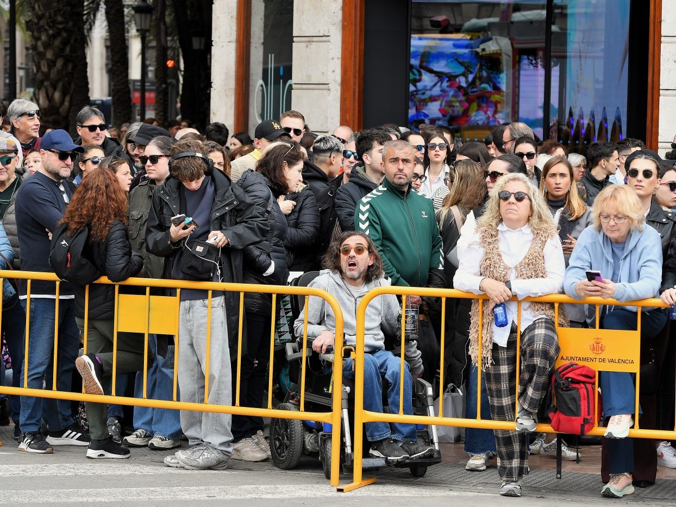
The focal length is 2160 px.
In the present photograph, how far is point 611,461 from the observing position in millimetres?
13774

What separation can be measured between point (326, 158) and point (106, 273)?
4.55 meters

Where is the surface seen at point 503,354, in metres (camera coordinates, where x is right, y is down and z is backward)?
(1.05, 0.64, -13.70)

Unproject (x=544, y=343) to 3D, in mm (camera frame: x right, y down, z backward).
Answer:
(1275, 554, -13344)

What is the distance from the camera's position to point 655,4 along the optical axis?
2452 centimetres

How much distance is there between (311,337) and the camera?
14578 mm

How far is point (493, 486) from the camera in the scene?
14.1m

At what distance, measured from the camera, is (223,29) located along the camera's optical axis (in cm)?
2800

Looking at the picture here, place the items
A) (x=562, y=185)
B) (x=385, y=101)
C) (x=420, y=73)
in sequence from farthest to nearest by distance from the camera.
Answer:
(x=420, y=73) → (x=385, y=101) → (x=562, y=185)

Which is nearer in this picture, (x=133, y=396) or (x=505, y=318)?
(x=505, y=318)

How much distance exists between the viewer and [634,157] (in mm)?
15579

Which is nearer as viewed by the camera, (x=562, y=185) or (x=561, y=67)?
(x=562, y=185)

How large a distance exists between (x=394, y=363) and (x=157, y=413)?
2381mm

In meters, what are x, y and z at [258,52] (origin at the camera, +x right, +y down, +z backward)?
(-1.02, -2.60, -27.95)

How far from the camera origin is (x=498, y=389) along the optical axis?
44.9 feet

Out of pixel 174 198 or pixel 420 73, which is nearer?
pixel 174 198

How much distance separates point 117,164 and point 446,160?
16.8 ft

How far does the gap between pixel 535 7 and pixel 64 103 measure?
11.3 metres

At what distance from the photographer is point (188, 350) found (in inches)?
583

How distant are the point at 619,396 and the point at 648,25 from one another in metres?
14.6

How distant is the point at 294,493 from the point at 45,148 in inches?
150

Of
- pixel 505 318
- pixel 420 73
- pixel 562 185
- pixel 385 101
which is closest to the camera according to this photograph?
pixel 505 318

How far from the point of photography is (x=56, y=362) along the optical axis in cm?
1565
